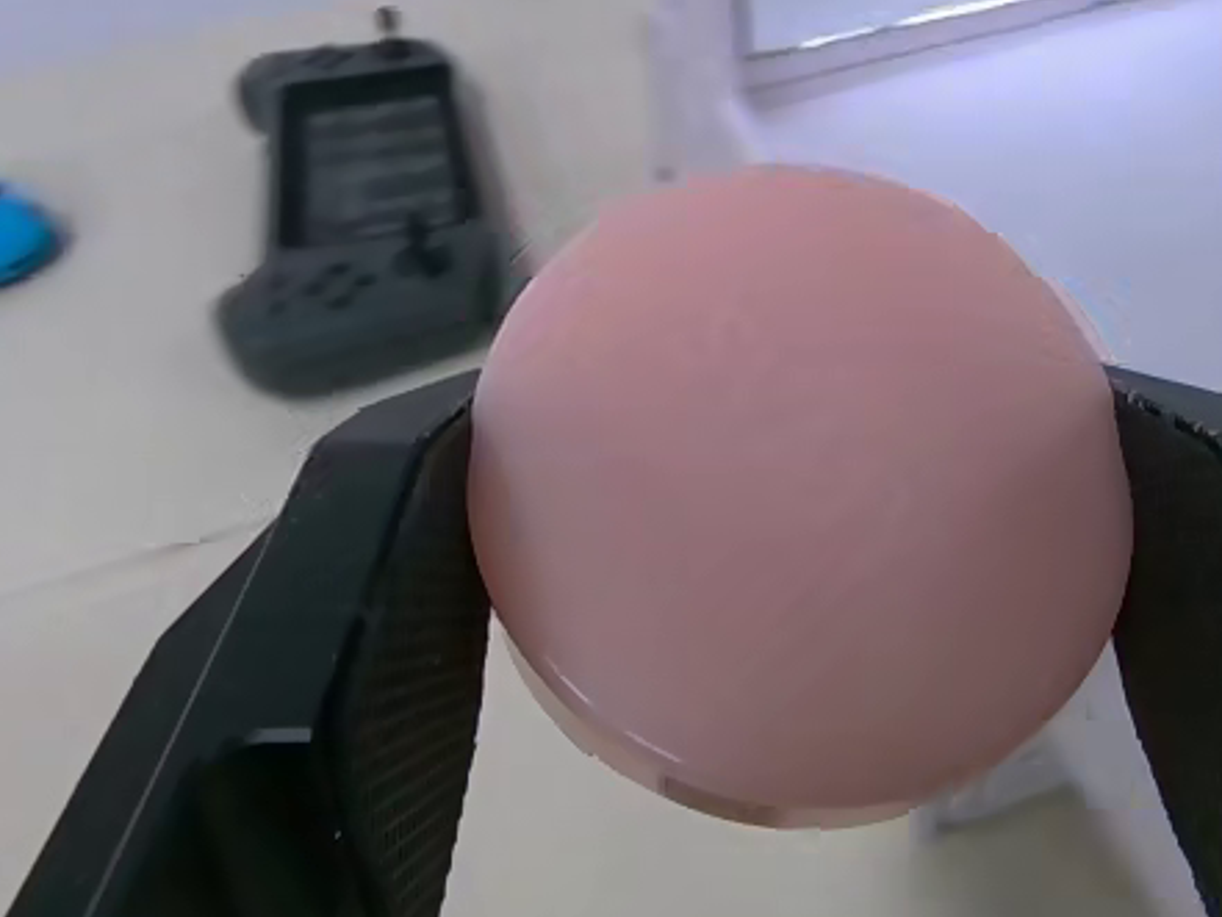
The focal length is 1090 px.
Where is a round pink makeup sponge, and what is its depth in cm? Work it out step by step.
Position in the image: (802, 502)
Edge pixels: (472, 527), (1116, 457)
Span in the image = sqrt((1116 - 472)^2 + (527 - 457)^2) = 648 px
True span: about 5.0 cm
Depth = focal length * true span / span in the image = 1090 * 5.0 / 648 = 8.4 cm
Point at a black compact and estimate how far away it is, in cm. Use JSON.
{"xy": [383, 278], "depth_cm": 36.1}
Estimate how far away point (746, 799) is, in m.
0.07
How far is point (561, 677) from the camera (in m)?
0.08
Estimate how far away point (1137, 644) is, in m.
0.08
